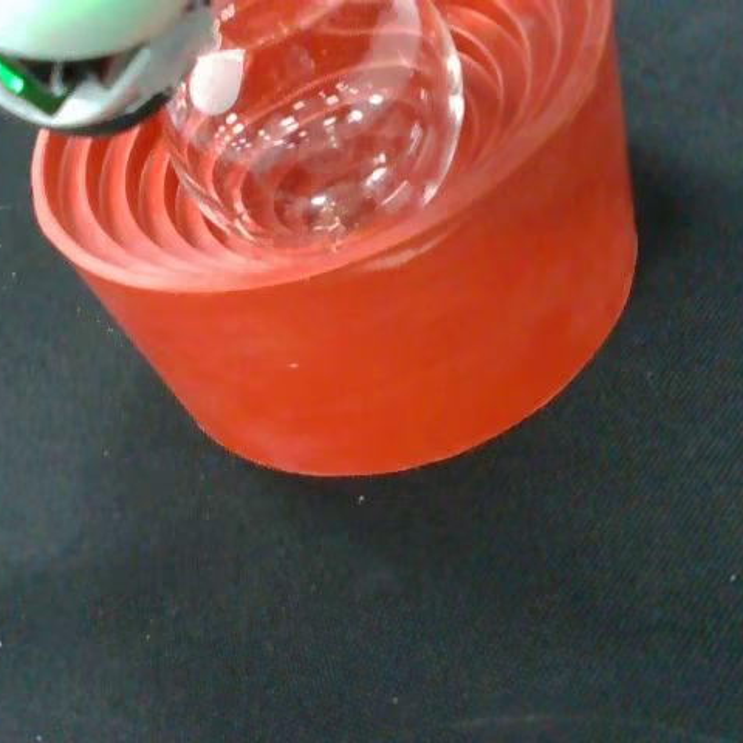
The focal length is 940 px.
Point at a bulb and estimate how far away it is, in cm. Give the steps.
Position in the image: (313, 123)
Edges: (163, 126), (460, 126)
Apparent size = 460 − 163 = 297 px
True size ≈ 4.7 cm
Depth = focal length × true size / apparent size = 940 × 4.7 / 297 = 14.9 cm
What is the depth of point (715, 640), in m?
0.122
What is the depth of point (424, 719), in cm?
12.9
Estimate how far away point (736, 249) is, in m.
0.156
